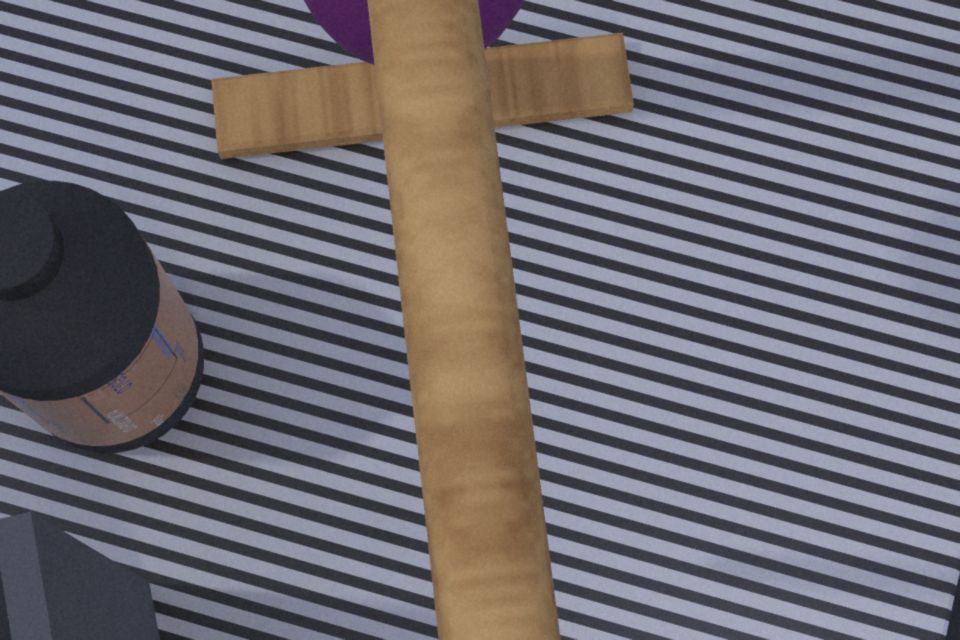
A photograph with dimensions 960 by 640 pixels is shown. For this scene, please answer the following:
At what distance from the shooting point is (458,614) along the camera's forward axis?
0.30 meters

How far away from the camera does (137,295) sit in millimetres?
550

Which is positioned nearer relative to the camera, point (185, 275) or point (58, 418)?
point (58, 418)

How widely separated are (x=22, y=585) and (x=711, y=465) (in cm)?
27.4

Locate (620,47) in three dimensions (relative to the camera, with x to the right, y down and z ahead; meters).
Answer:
(0.054, -0.105, 0.677)

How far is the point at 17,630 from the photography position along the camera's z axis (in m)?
0.47

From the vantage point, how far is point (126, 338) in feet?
1.80

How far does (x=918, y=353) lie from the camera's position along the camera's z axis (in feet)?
2.16

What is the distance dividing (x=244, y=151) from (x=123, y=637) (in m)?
0.20

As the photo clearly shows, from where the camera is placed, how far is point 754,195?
674 millimetres

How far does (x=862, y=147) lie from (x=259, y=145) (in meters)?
0.23

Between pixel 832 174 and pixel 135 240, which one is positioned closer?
pixel 135 240

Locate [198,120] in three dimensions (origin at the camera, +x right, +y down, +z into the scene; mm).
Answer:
(-109, -78, 683)

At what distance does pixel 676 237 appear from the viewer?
2.197 ft

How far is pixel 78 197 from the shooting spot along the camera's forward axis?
553mm

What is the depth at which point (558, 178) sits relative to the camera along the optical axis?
0.68 m

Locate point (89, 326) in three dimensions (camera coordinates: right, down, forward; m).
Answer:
(-0.120, 0.002, 0.538)

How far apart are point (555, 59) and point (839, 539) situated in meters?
0.21

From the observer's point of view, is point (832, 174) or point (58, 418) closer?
point (58, 418)

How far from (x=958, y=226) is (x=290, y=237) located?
0.26 meters

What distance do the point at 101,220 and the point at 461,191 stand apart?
0.836 ft
